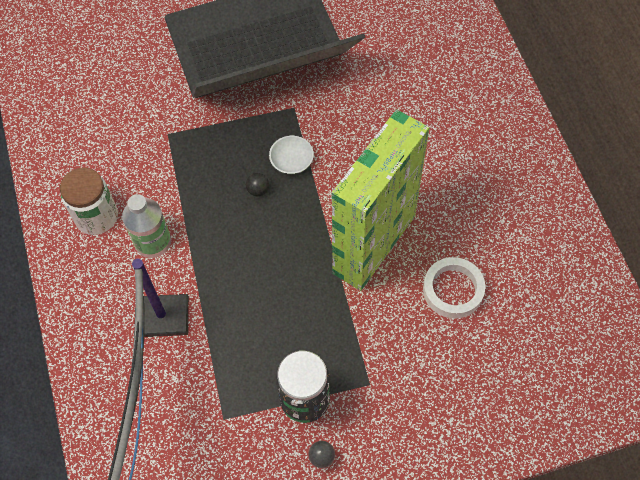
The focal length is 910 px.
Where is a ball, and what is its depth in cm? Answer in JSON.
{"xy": [321, 454], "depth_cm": 142.1}
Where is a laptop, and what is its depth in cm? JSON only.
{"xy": [251, 40], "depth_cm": 181.7}
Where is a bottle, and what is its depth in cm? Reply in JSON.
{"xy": [146, 226], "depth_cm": 152.8}
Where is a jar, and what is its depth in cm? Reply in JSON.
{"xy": [303, 386], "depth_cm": 137.4}
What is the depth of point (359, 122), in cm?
174.2
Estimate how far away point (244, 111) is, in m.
1.758
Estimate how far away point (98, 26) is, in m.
1.855
